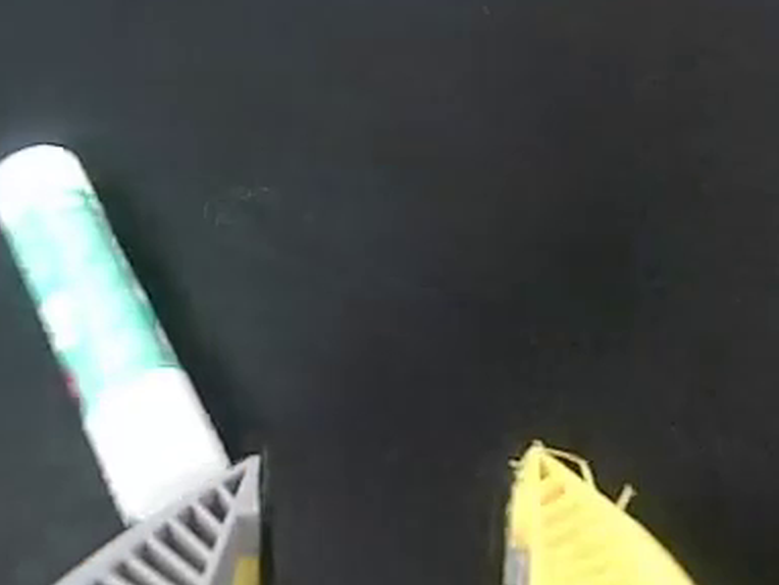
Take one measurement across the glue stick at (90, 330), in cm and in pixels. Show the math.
Real size: about 2.0 cm
Endpoints: (52, 348), (150, 303)
Apparent size = sqrt((150 - 52)^2 + (348 - 303)^2) = 108 px
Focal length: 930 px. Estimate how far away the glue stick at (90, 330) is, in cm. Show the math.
Depth = focal length * real size / apparent size = 930 * 2.0 / 108 = 17.2 cm
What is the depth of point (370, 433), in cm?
17.7
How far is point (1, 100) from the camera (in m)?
0.221
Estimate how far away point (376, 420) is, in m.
0.177
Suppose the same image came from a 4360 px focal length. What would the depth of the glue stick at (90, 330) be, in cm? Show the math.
Depth = focal length * real size / apparent size = 4360 * 2.0 / 108 = 80.7 cm
